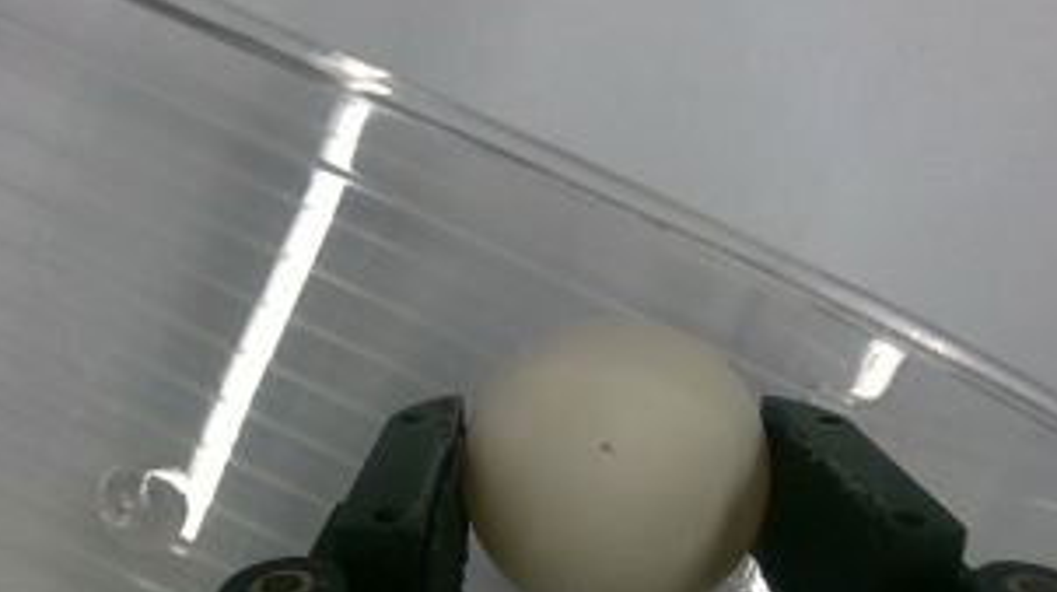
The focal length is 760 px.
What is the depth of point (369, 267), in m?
0.145
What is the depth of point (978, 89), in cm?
13.6
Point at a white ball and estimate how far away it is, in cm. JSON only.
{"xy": [617, 467], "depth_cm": 8.1}
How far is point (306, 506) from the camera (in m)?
0.151
